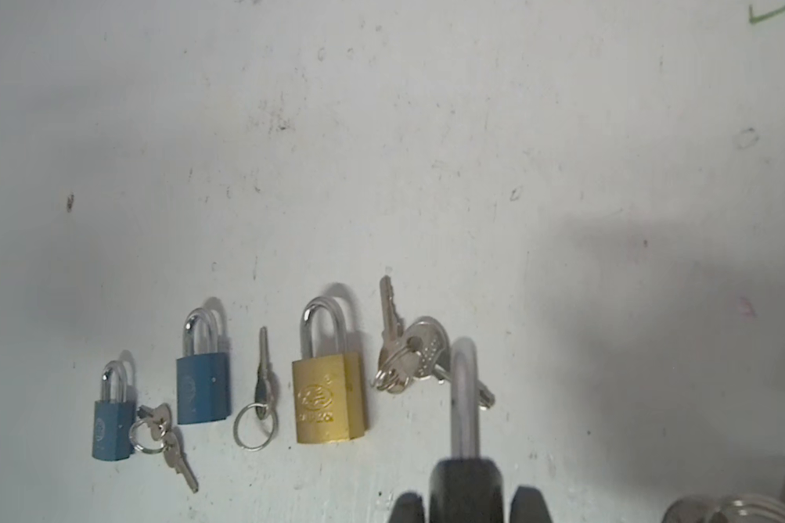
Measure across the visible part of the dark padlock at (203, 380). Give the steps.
Physical span ≈ 4.4 cm
Opposite edges: (202, 308), (204, 421)
Span in pixels = sqrt((204 - 202)^2 + (421 - 308)^2) = 113 px
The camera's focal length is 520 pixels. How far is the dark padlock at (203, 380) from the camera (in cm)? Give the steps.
Depth = focal length * physical span / span in pixels = 520 * 4.4 / 113 = 20.2 cm
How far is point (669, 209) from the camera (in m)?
0.12
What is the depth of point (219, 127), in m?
0.23
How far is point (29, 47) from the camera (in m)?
0.41
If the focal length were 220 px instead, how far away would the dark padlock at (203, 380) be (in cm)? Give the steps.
Depth = focal length * physical span / span in pixels = 220 * 4.4 / 113 = 8.6 cm
